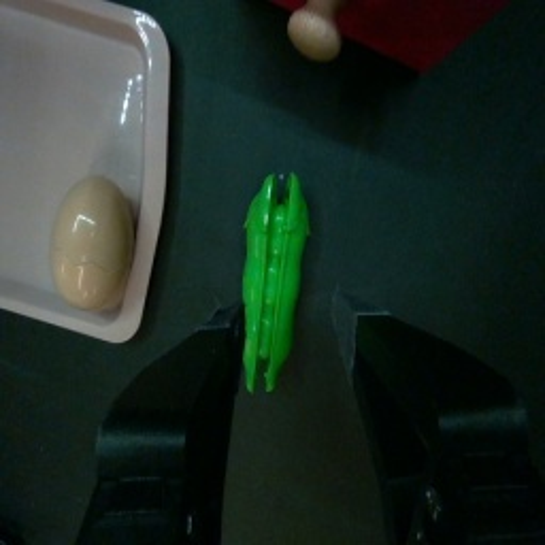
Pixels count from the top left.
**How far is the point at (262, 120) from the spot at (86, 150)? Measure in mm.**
Somewhere around 116 millimetres.

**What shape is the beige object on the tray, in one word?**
Oval

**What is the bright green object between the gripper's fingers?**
A toy pea pod

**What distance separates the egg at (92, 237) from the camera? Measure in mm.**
Roughly 183 millimetres.

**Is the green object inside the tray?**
No, it's outside it.

